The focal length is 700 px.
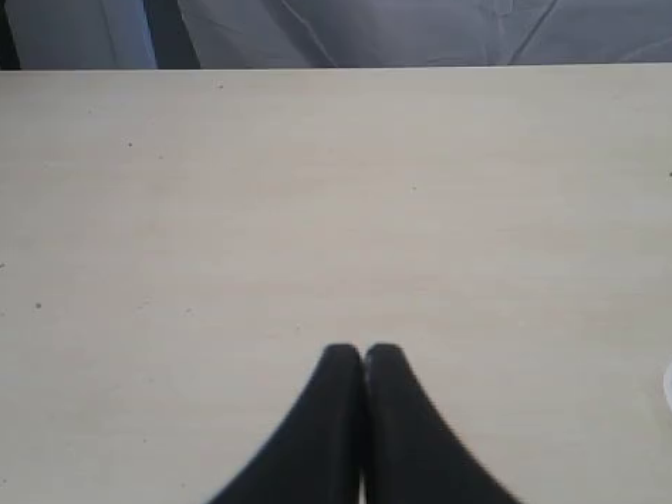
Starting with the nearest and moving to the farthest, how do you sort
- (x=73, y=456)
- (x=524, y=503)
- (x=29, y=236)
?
(x=524, y=503)
(x=73, y=456)
(x=29, y=236)

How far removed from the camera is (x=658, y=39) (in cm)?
78.2

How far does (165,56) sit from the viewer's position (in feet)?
3.311

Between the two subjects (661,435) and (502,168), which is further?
(502,168)

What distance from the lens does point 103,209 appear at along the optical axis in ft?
1.611

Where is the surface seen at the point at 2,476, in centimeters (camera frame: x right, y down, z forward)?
(-14.6, 9.8, 32.1)

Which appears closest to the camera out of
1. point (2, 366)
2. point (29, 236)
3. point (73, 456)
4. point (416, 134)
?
point (73, 456)

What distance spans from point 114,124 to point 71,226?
154 mm

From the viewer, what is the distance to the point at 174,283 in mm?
421

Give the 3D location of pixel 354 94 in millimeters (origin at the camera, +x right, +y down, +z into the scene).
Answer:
(17, -144, 629)

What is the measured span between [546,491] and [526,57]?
2.068ft

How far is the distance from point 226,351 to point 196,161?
213 mm

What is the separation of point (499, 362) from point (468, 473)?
0.942 ft

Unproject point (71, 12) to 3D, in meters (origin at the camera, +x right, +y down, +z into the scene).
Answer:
(-0.372, -0.339, 0.985)

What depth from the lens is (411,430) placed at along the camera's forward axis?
0.088 m

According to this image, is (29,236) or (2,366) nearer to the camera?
(2,366)

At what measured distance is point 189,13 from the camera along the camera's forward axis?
0.927 meters

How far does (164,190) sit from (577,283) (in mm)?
289

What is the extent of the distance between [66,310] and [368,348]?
0.578ft

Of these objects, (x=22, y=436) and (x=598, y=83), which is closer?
(x=22, y=436)

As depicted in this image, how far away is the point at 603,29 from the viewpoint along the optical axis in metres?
0.783

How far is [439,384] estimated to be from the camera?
13.69 inches

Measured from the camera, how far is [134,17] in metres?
1.004
